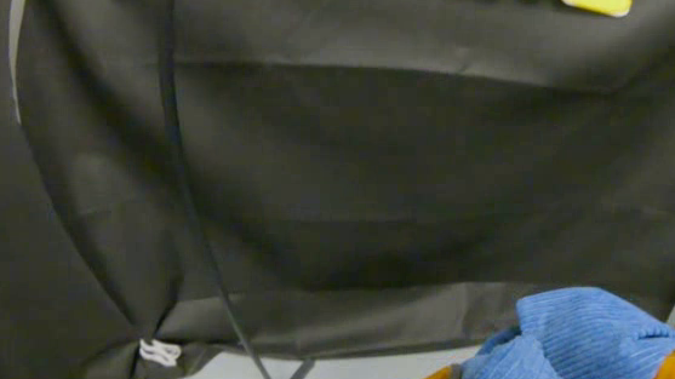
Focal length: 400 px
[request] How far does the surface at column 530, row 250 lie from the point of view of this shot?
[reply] Around 756 mm.
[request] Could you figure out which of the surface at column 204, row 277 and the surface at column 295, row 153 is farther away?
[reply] I think the surface at column 204, row 277.
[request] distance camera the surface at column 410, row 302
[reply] I'd say 837 mm.
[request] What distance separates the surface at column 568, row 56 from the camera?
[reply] Somewhere near 514 mm.
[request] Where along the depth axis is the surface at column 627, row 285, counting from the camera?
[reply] It's 699 mm away.
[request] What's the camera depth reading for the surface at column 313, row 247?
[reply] It's roughly 761 mm from the lens.
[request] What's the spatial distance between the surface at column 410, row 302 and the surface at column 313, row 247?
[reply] About 274 mm, straight-line.
